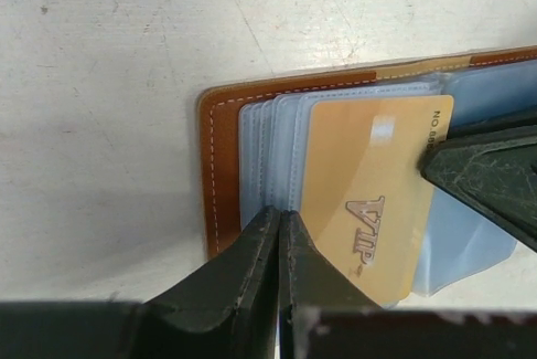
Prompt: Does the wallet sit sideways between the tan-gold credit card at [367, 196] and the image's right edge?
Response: no

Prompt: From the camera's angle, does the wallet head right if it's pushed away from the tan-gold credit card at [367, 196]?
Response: no

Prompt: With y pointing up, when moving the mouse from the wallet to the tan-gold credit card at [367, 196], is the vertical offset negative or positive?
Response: negative

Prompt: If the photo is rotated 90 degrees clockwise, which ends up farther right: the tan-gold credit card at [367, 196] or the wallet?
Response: the wallet

